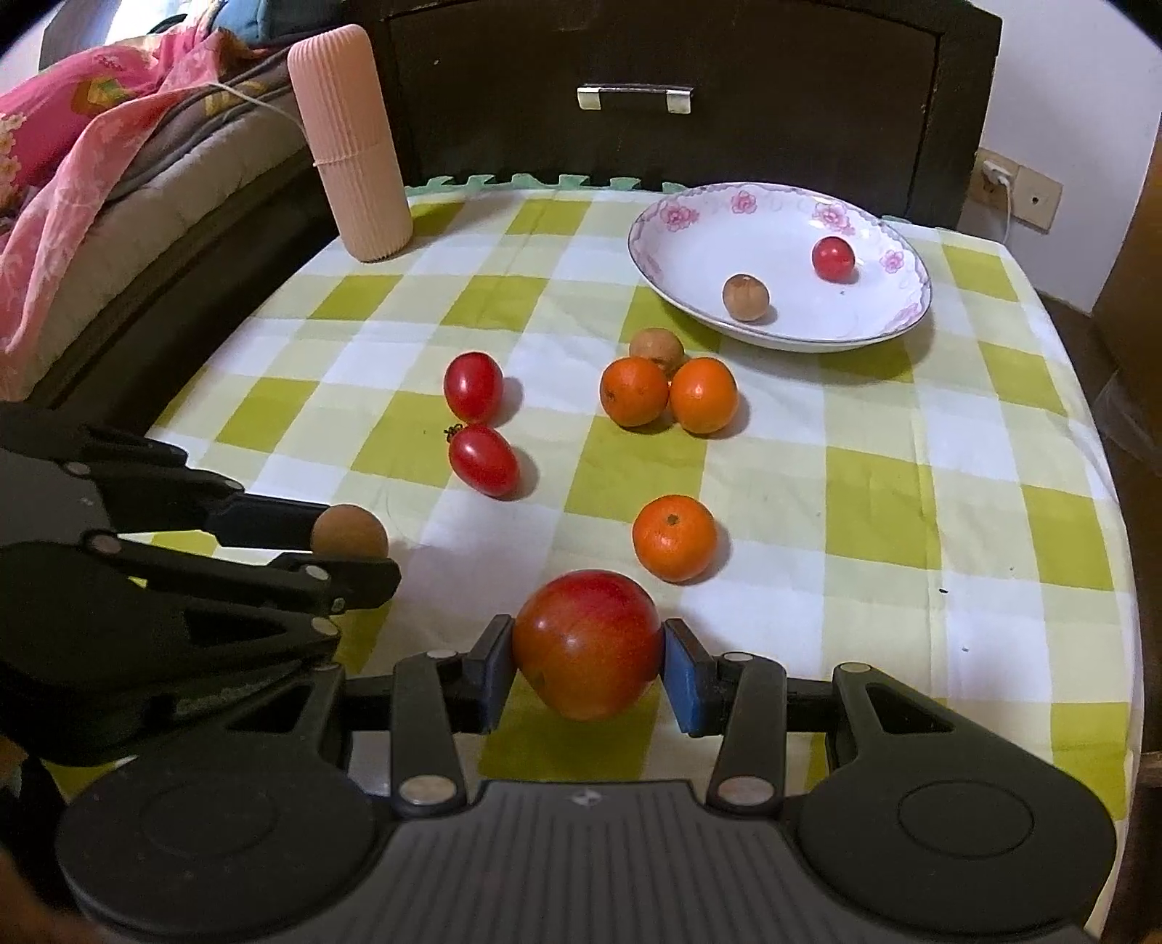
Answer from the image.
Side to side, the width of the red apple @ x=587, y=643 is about 36 mm.
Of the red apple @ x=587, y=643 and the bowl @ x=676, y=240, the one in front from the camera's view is the red apple.
